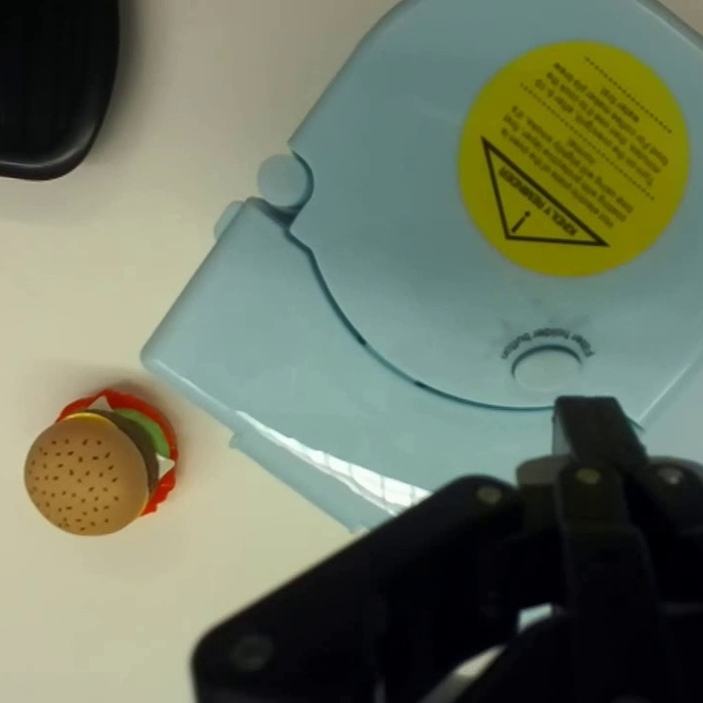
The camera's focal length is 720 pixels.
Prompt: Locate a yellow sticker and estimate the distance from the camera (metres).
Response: (574,158), 0.206 m

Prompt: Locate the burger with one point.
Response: (92,473)

